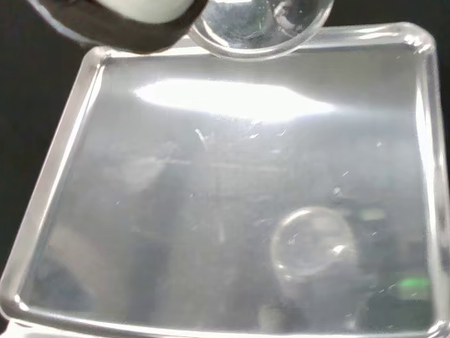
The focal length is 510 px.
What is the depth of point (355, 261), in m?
0.20
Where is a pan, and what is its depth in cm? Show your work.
Pixel: (244, 186)
Opposite edges: (30, 205), (446, 184)
Apparent span = sqrt((446 - 30)**2 + (205 - 184)**2) = 417 px
Actual span ~ 19.0 cm
Distance from the camera = focal length * actual span / apparent span = 510 * 19.0 / 417 = 23.2 cm
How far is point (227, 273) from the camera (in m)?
0.21
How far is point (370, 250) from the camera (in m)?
0.20
